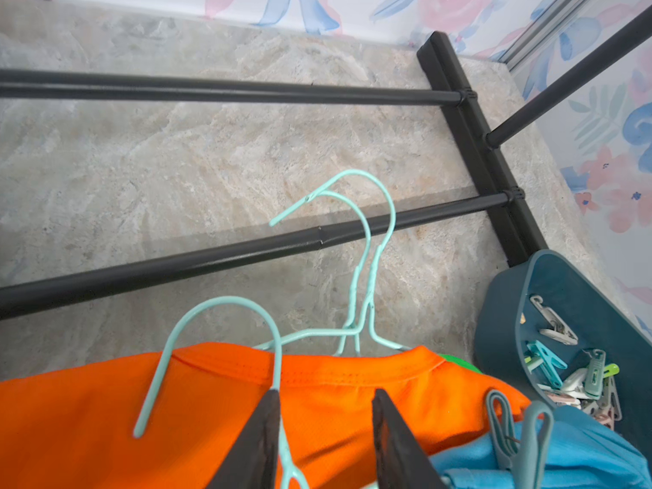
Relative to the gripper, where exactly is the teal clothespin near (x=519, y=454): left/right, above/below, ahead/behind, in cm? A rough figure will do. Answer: right: 11 cm; down: 8 cm; forward: 3 cm
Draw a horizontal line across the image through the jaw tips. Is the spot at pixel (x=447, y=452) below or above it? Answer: below
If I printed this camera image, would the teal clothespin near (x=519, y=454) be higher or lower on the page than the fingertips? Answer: lower
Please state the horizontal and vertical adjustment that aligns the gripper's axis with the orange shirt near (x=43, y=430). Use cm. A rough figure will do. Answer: left: 10 cm; down: 2 cm
